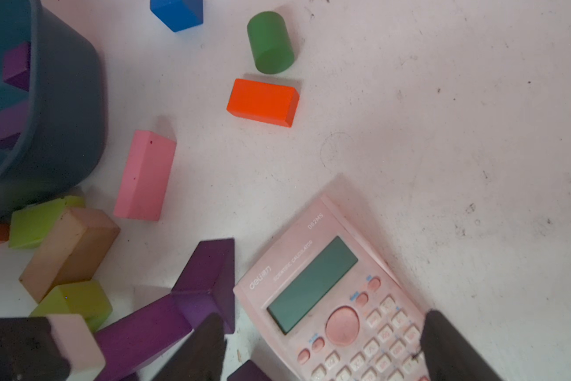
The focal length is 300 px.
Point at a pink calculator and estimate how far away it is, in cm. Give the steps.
Location: (326, 302)
Edge pixels: (298, 376), (403, 288)
Apparent size = √((403 - 298)² + (376 - 288)²) = 137 px
Actual size ≈ 7.8 cm
Depth = focal length · actual size / apparent size = 300 · 7.8 / 137 = 17.1 cm
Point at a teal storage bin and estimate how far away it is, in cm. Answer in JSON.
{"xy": [56, 122], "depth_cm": 21.6}
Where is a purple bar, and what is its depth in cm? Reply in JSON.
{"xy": [141, 335], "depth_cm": 19.5}
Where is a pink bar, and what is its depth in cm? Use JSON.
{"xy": [141, 188], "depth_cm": 21.7}
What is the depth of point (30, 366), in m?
0.118
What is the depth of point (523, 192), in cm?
17.9
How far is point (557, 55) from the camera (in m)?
0.192
